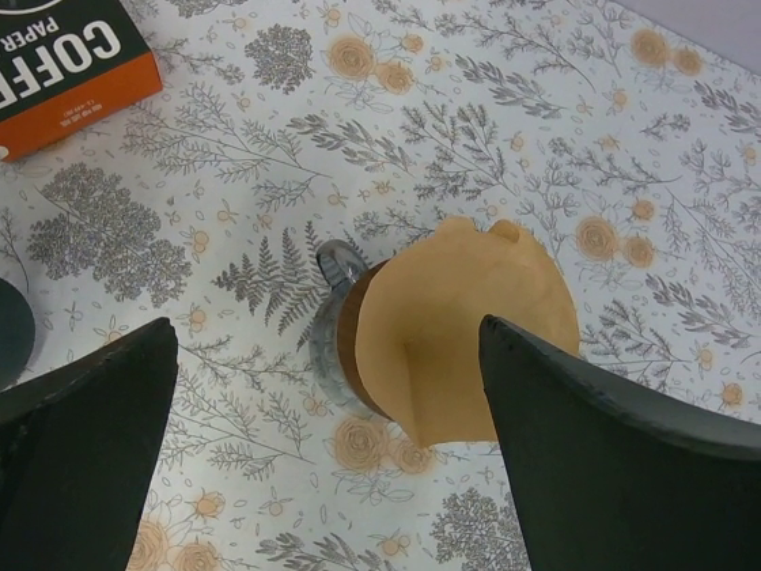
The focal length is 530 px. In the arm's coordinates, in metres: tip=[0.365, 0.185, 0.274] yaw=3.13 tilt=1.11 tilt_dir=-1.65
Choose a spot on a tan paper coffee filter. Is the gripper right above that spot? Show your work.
Tan paper coffee filter: at (427, 302)
Where the gripper would land: (286, 372)
Gap right in the picture ≈ 0.057 m
Gap up in the picture ≈ 0.024 m
Picture right, in the arm's axes = (cos(yaw), sin(yaw)) = (cos(3.13), sin(3.13)) = (-1.000, 0.012)
Picture up, in the arm's axes = (-sin(yaw), cos(yaw)) = (-0.012, -1.000)
Move = gap right × picture right + gap up × picture up = 0.057 × (-1.000, 0.012) + 0.024 × (-0.012, -1.000) = (-0.057, -0.023) m
Goal = tip + move = (0.365, 0.185) + (-0.057, -0.023) = (0.308, 0.162) m
Distance to move = √((-0.057)² + (-0.023)²) = 0.061 m
Lined up (within 0.02 m)? 0.061 ≥ 0.02, so no
